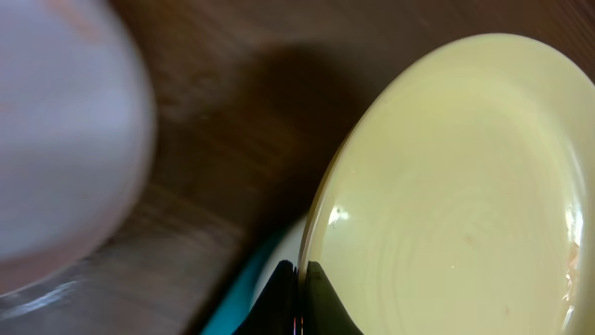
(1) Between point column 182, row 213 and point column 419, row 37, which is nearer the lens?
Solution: Point column 182, row 213
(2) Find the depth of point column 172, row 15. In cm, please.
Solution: 17.8 cm
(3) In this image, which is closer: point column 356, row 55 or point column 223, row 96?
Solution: Point column 223, row 96
